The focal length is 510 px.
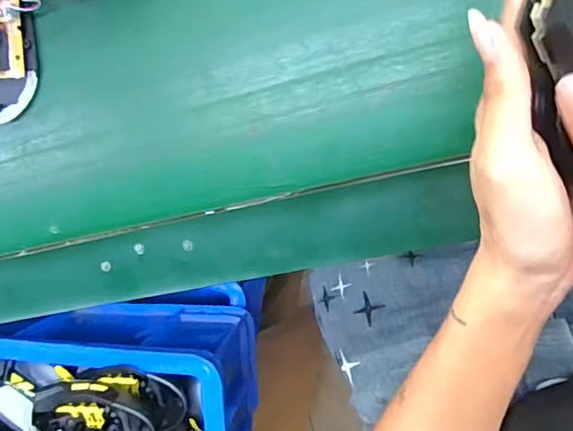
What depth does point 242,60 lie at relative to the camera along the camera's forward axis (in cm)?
32.8

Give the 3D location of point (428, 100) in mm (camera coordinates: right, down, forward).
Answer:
(88, -71, 307)

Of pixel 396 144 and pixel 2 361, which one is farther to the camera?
pixel 2 361

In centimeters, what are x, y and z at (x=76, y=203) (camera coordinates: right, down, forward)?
(-15.7, -1.0, 37.7)

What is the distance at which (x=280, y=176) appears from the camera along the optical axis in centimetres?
33.6

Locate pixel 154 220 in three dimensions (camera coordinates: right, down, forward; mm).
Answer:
(-95, 2, 366)

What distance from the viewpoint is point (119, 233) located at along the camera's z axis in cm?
37.5

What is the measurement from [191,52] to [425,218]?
18.8cm

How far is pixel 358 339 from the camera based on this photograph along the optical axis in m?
0.432

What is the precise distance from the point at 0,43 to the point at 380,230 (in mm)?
299

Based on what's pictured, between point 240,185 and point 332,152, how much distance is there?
67 millimetres

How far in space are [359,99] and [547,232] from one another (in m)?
0.144

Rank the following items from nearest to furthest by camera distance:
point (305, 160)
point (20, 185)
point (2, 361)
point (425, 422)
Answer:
1. point (425, 422)
2. point (305, 160)
3. point (20, 185)
4. point (2, 361)

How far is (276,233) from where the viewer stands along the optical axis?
1.136 feet

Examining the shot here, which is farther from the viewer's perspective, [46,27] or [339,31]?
[46,27]

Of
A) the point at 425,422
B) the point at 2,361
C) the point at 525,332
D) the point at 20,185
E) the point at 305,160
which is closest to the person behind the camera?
the point at 525,332

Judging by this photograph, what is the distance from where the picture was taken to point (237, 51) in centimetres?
32.9

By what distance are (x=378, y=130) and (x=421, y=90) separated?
0.114 feet

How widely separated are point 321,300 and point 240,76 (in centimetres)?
22.0

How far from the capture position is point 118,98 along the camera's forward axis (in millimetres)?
353

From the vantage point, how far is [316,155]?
1.079ft

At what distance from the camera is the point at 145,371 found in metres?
0.461
